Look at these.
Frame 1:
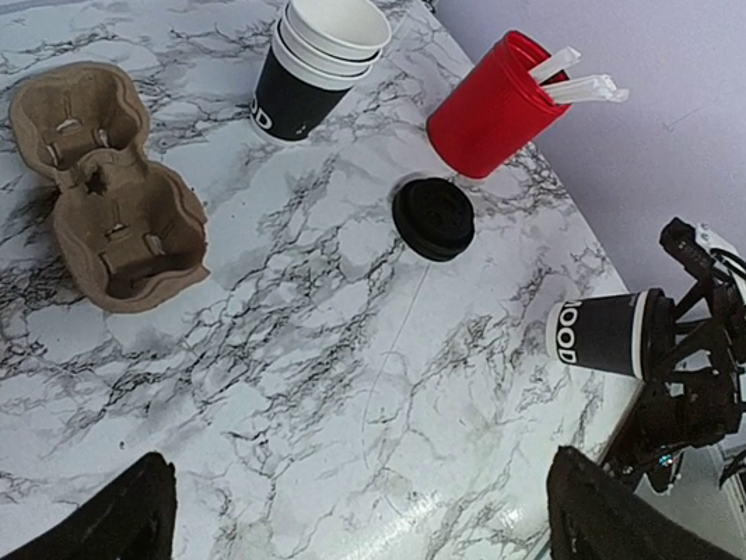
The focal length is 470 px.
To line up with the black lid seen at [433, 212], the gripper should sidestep right.
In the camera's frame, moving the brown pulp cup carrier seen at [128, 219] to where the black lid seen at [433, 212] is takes 0.25 m to the right, 0.01 m up and 0.13 m forward.
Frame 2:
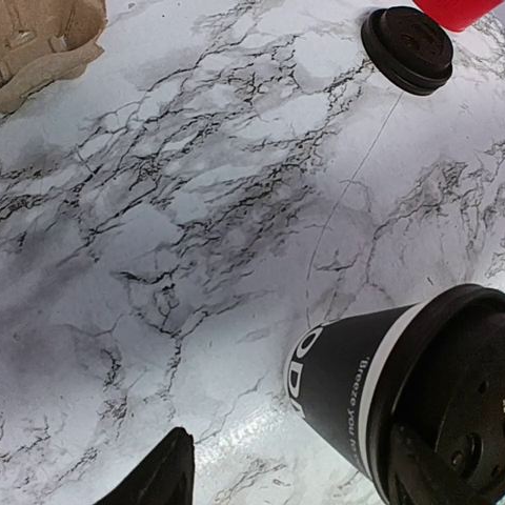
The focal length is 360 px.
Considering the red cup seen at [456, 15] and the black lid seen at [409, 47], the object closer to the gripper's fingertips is the black lid.
